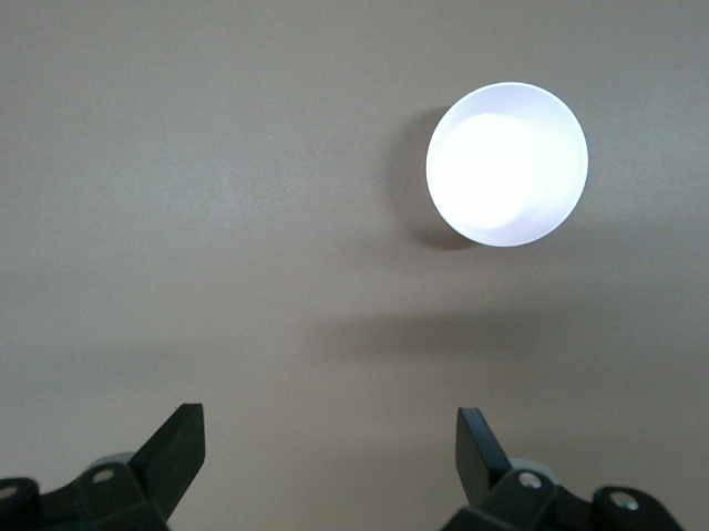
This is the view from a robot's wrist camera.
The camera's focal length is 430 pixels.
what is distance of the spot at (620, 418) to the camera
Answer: roughly 0.384 meters
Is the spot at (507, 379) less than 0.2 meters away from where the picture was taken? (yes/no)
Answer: no
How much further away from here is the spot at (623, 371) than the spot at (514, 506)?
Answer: roughly 0.282 meters
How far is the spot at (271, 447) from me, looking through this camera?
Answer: roughly 0.390 meters
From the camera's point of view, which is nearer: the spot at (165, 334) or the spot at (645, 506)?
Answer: the spot at (645, 506)
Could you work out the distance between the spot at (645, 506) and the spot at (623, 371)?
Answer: roughly 0.334 meters
